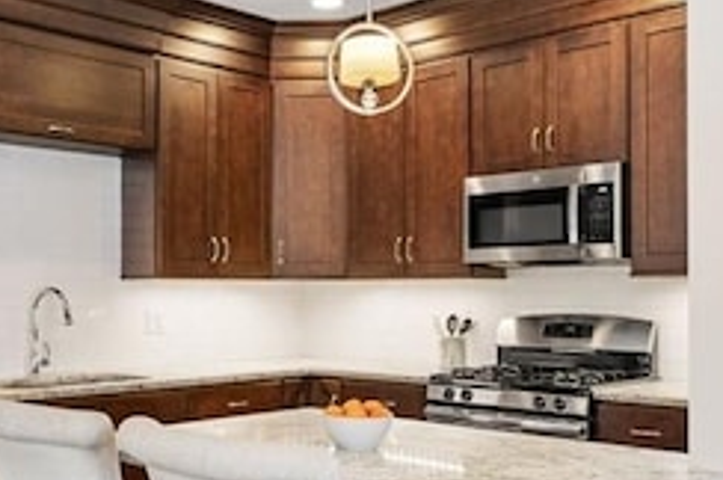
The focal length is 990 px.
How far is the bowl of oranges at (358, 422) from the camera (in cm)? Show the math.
Opposite edges: (324, 419), (393, 419)
Actual size ≈ 16.7 cm
Size in pixels = 393 − 324 = 69 px
Distance from the camera = focal length × actual size ÷ size in pixels = 990 × 16.7 ÷ 69 = 239.6 cm
